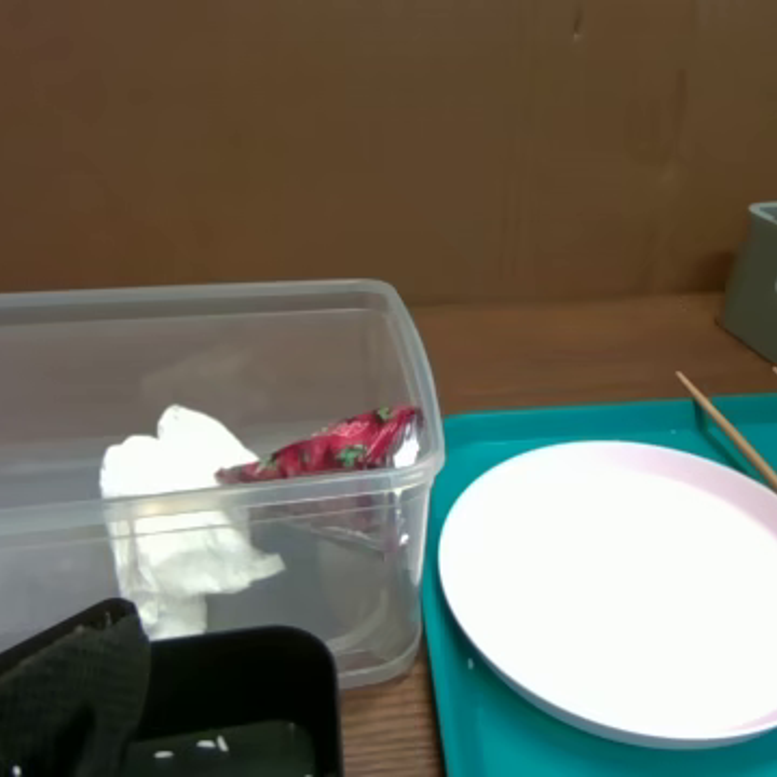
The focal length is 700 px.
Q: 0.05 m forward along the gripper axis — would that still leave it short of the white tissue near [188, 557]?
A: yep
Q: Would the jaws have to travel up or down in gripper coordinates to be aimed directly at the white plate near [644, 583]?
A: Move down.
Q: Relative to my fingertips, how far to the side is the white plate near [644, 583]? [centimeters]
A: Roughly 7.5 cm right.
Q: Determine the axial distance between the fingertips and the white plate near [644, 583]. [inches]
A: Approx. 7.4 in.
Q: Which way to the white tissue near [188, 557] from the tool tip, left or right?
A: Left, I think.
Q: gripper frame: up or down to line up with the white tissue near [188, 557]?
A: The gripper should go down.
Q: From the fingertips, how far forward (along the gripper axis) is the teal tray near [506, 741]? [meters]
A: Approximately 0.108 m.
